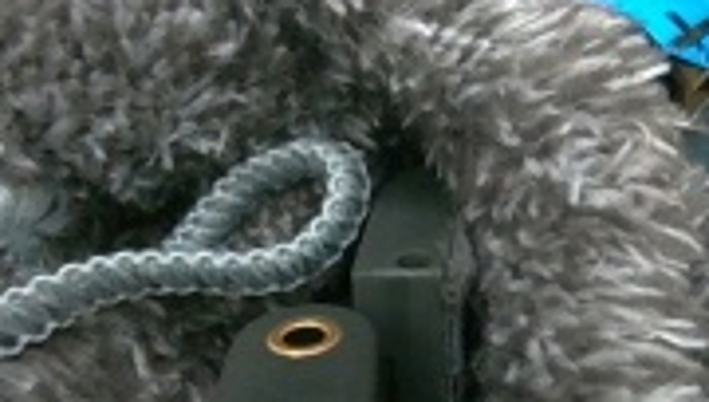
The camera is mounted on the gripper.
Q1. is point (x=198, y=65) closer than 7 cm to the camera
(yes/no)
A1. No

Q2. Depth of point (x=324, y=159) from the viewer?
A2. 9.8 cm

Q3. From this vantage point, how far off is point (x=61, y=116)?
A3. 10.8 cm

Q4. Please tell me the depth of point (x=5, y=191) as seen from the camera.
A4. 9.9 cm

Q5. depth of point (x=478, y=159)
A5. 8.4 cm

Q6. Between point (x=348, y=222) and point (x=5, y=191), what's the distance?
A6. 3.6 cm

